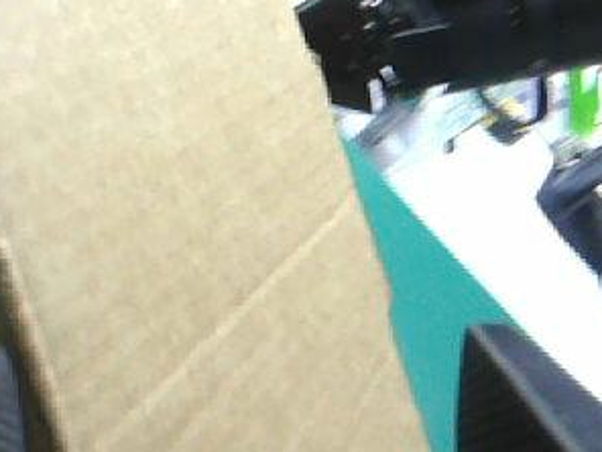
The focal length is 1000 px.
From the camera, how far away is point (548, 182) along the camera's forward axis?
3.670 feet

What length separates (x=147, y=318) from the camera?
0.473ft

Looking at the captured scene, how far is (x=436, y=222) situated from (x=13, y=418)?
0.817m

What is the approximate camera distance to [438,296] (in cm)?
80.6

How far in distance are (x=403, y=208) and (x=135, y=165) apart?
0.674 meters

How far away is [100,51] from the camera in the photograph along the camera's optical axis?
0.470ft

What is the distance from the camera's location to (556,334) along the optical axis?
36.88 inches

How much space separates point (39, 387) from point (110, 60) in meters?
0.050

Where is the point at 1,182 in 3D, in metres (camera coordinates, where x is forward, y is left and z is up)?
(0.119, 0.036, 0.005)

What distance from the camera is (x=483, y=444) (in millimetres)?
112

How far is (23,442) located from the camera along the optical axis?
120mm

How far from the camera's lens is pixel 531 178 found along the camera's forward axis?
1.104 meters

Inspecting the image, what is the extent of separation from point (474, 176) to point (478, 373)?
92.4 centimetres

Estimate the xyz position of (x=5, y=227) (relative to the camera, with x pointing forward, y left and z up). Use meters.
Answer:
(0.119, 0.035, 0.000)

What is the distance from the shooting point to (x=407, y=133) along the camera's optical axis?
0.907m

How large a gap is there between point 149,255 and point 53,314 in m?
0.025

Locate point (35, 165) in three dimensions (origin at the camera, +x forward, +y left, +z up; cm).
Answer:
(12.6, 3.4, 0.8)
